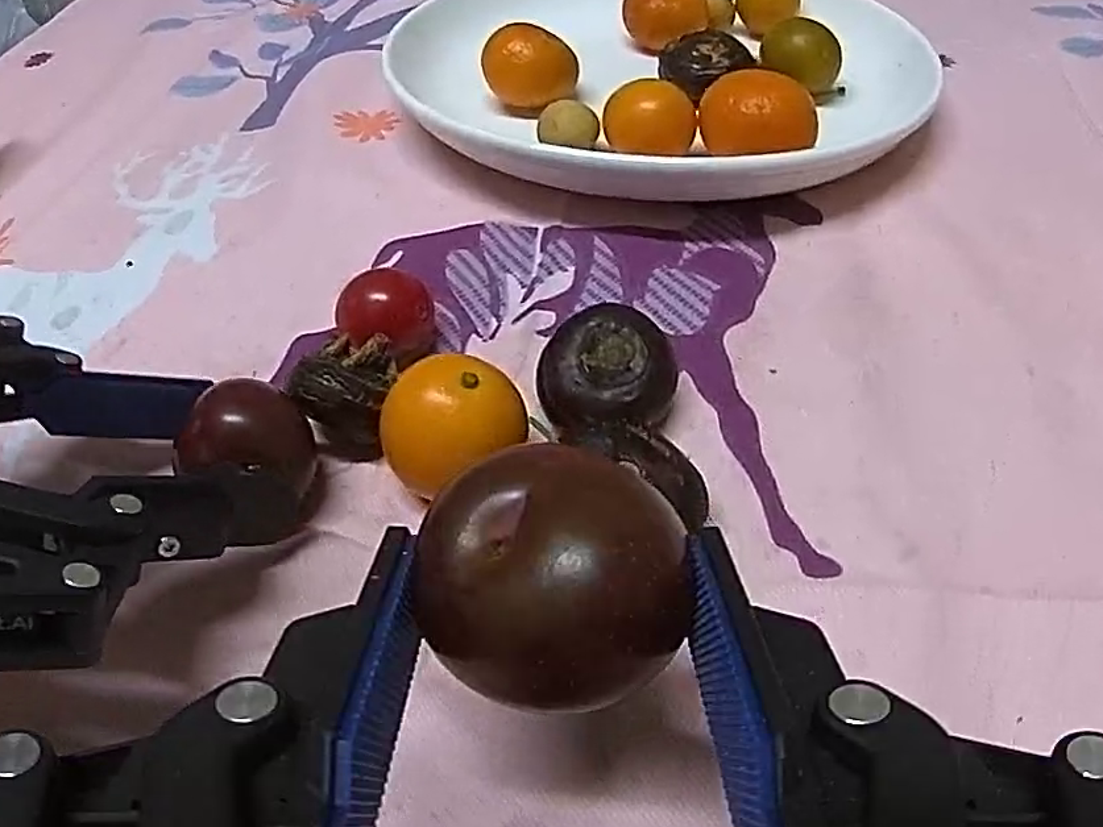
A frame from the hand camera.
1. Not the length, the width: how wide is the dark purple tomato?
About 3.8 centimeters.
